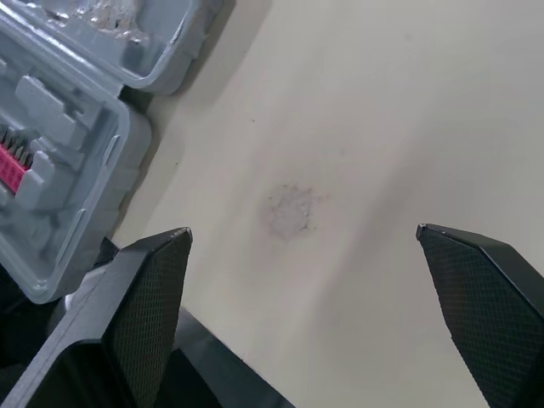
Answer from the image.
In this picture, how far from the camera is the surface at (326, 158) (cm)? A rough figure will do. 15 cm
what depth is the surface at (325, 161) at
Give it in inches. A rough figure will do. 6 in
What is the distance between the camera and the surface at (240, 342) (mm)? 154 mm
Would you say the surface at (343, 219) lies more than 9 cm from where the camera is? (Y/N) Y
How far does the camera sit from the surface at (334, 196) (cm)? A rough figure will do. 14 cm
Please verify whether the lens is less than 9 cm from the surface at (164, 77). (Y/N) N
